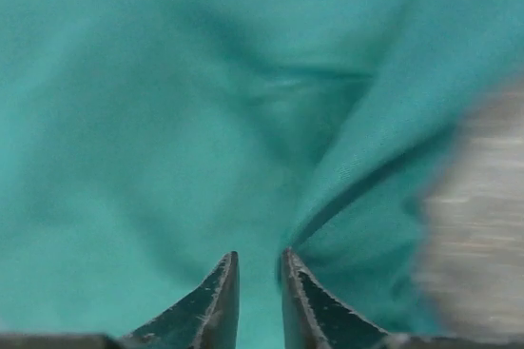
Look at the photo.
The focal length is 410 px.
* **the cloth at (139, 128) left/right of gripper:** Left
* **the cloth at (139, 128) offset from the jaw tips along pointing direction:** 10.2 cm
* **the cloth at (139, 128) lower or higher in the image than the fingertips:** Higher
